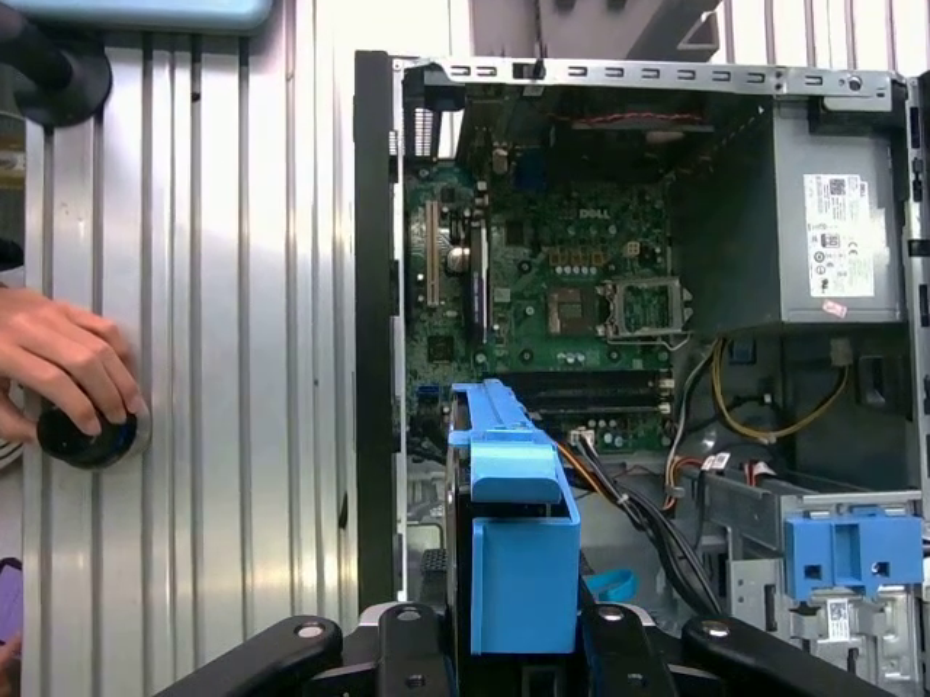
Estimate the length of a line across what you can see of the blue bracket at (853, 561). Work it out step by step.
Real size ≈ 4.7 cm
Endpoints: (850, 510), (856, 591)
Size in the image = √((856 - 850)² + (591 - 510)²) = 81 px
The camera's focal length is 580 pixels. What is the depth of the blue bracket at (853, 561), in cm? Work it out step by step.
Distance from the camera = focal length × real size / size in the image = 580 × 4.7 / 81 = 33.7 cm
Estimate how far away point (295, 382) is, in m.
0.49
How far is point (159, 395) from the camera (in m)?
0.47
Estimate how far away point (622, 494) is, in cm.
42.6
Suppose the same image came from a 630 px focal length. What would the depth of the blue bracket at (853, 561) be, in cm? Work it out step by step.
Distance from the camera = focal length × real size / size in the image = 630 × 4.7 / 81 = 36.6 cm
